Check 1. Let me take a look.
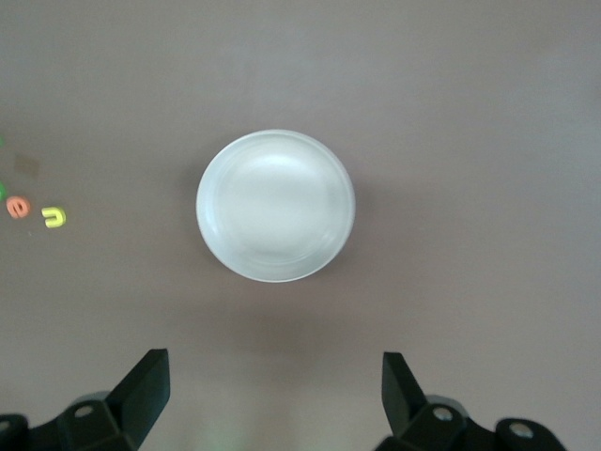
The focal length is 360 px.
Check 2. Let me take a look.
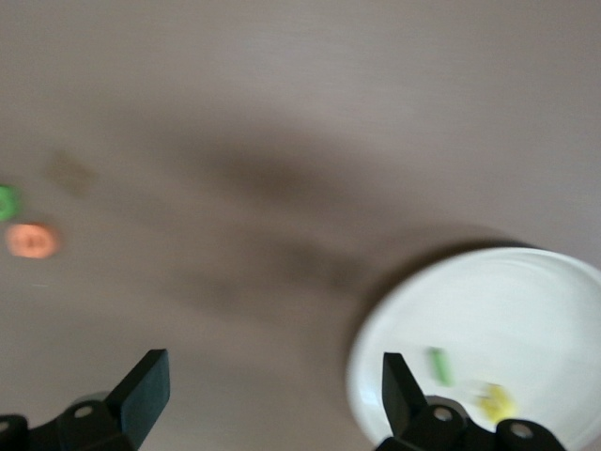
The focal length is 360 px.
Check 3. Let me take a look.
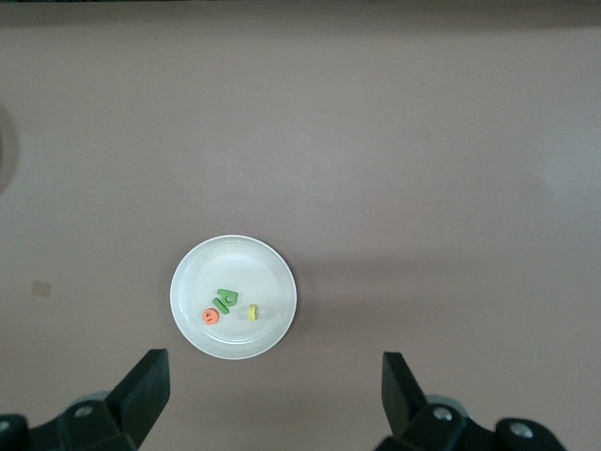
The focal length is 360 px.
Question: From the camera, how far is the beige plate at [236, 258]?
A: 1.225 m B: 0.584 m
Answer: B

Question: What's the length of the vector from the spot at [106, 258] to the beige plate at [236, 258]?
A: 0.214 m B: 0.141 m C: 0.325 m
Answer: A

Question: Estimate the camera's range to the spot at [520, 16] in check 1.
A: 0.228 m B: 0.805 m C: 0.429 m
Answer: C

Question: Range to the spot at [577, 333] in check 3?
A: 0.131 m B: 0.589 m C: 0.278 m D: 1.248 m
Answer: B

